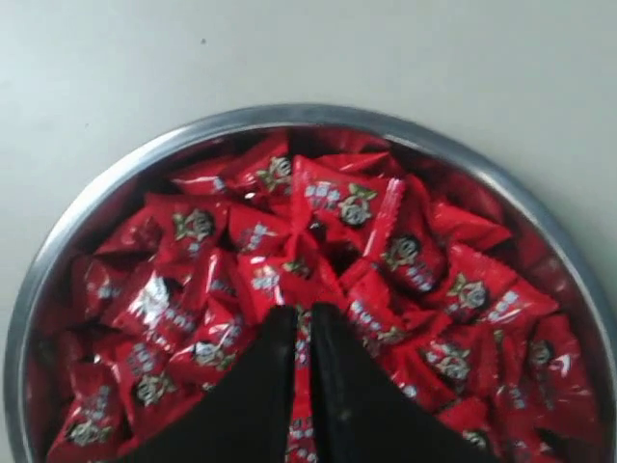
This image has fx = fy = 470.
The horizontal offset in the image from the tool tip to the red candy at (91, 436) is 3.4 in to the left.
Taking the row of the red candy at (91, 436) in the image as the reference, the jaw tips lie above it.
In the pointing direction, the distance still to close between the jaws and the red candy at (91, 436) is 2.0 in.
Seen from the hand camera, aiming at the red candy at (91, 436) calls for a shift down.
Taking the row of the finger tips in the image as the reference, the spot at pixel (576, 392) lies below it.
